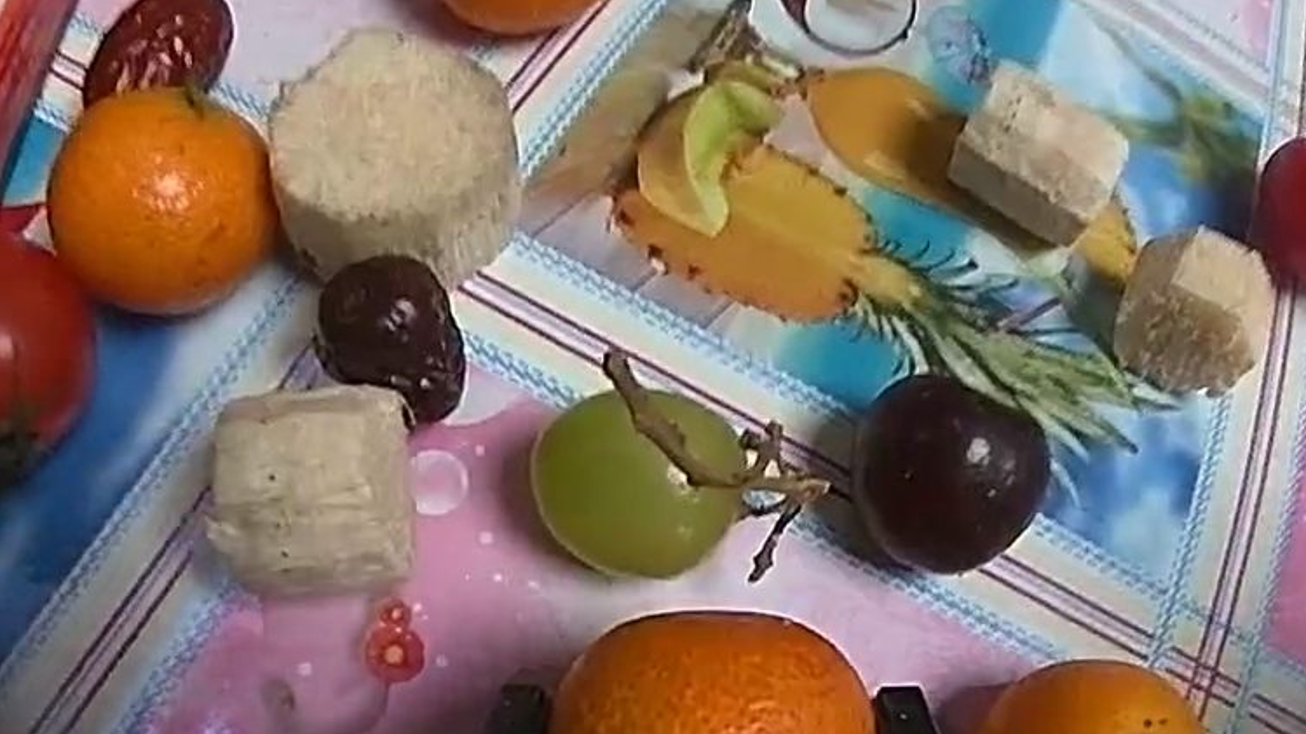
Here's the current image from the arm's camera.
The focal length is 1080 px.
Does a 10 mm opening suffice to grasp the dark plum-like fruit at <951, 473> across its width? Return a boolean.
false
Tell me the distance from the camera to the dark plum-like fruit at <951, 473>. Report lengths in mm.
140 mm
How far is the smaller dark fruit at <389, 332> from the dark plum-like fruit at <951, 473>? Report lengths in mm.
75 mm
